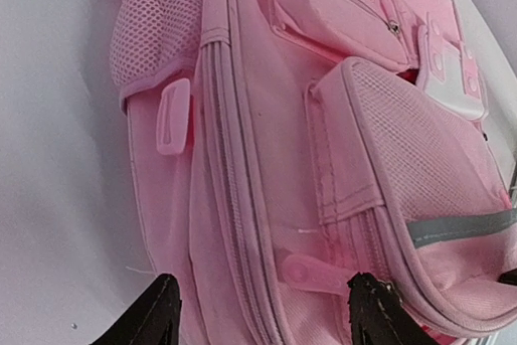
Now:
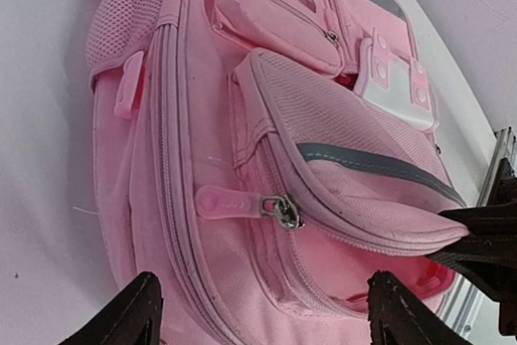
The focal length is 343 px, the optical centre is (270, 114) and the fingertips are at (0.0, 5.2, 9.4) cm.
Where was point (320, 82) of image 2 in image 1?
[405, 98]
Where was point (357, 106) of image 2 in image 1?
[434, 118]
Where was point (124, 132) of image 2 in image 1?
[168, 167]
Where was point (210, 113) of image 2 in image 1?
[282, 155]
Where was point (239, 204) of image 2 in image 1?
[336, 283]
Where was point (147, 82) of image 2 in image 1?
[199, 119]
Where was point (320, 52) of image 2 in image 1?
[389, 50]
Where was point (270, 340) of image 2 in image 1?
out of view
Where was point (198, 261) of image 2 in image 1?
[283, 332]
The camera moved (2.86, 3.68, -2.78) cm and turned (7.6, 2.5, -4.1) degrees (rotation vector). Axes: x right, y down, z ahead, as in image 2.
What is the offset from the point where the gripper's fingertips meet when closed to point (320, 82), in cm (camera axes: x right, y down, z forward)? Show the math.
Match in image 1: (405, 98)
Lens distortion: small
Without the rotation = (405, 98) rotated by (-7.6, -2.5, 4.1) degrees = (388, 153)
Parallax in y = 153 - 82 = 71 px
Pixels from centre = 153 - 114 = 39 px
Depth = (focal length * move down - pixels from centre * move ahead) / parallax = (343 * 3.68 - 39 * (-2.78)) / 71 = (1262.24 - (-108.42)) / 71 = 1370.66 / 71 = 19.3 cm
Right of the camera = (x - centre x) * depth / focal length = (320 - 270) * 19.3 / 343 = 2.8 cm
Down from the camera = (y - centre y) * depth / focal length = (82 - 114) * 19.3 / 343 = -1.8 cm
Offset = (right, down, depth) - fingertips = (2.8, -1.8, 19.3) - (0.0, 5.2, 9.4) = (2.8, -7.0, 9.9) cm
Between the fingers? no
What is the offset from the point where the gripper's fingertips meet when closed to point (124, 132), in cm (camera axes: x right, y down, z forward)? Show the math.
Match in image 1: (168, 167)
Lens distortion: small
Without the rotation = (168, 167) rotated by (-7.6, -2.5, 4.1) degrees = (143, 208)
Parallax in y = 208 - 132 = 76 px
Pixels from centre = 208 - 114 = 94 px
Depth = (focal length * move down - pixels from centre * move ahead) / parallax = (343 * 3.68 - 94 * (-2.78)) / 76 = (1262.24 - (-261.32)) / 76 = 1523.56 / 76 = 20.0 cm
Right of the camera ≈ -9.1 cm
Down from the camera ≈ 1.1 cm
Offset = (right, down, depth) - fingertips = (-9.1, 1.1, 20.0) - (0.0, 5.2, 9.4) = (-9.1, -4.1, 10.6) cm
Between the fingers? no
